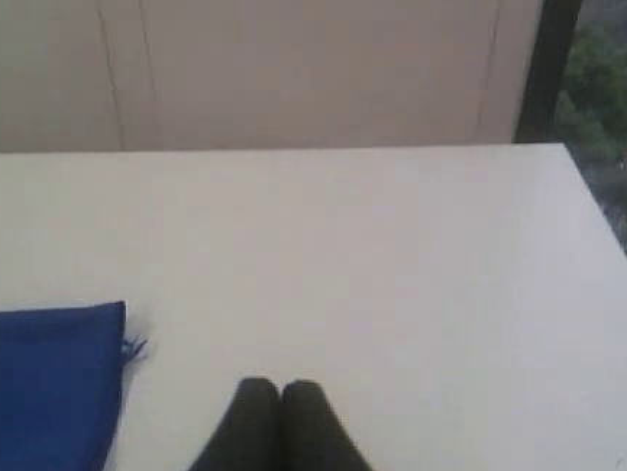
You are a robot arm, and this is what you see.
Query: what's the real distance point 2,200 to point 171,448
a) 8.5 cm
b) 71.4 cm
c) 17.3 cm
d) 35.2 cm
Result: d
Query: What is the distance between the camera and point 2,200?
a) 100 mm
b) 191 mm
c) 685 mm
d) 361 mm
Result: c
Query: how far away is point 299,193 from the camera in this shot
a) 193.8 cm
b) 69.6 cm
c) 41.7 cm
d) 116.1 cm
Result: b
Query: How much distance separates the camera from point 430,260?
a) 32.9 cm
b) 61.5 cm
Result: b
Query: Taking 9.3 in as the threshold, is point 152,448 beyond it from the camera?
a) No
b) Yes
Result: b
